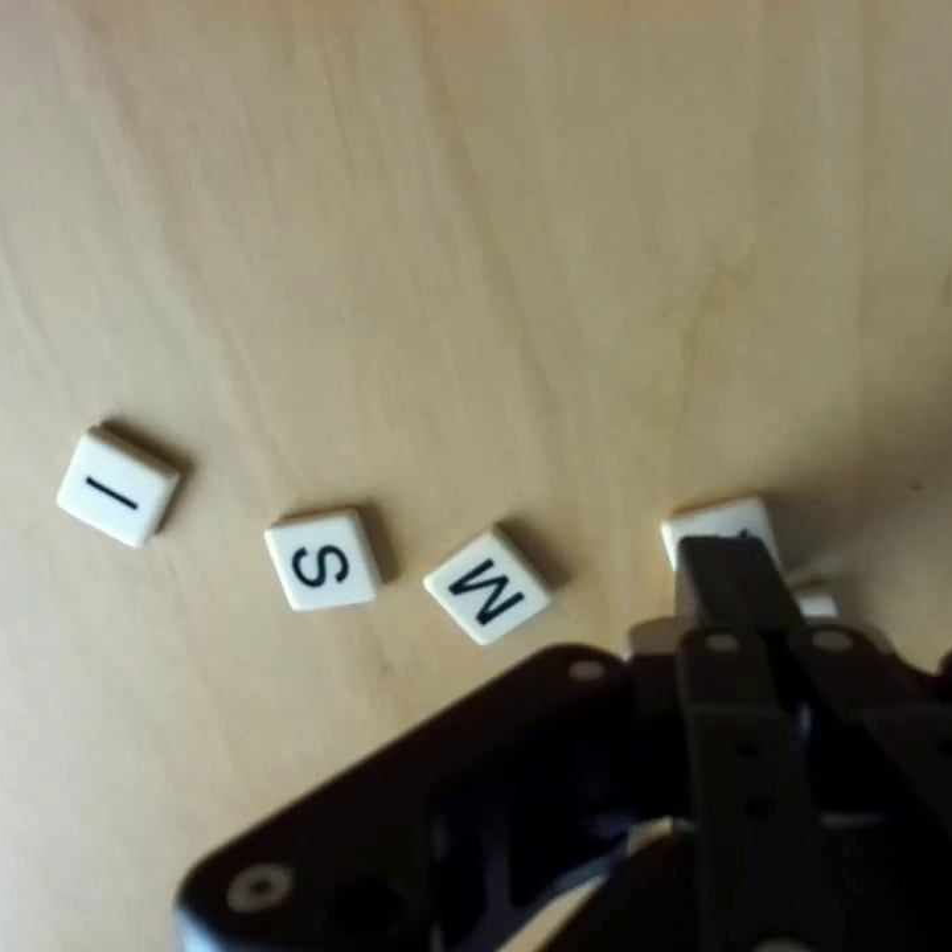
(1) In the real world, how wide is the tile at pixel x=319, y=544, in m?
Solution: Probably around 0.019 metres.
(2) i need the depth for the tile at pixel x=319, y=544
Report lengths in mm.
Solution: I'd say 182 millimetres.
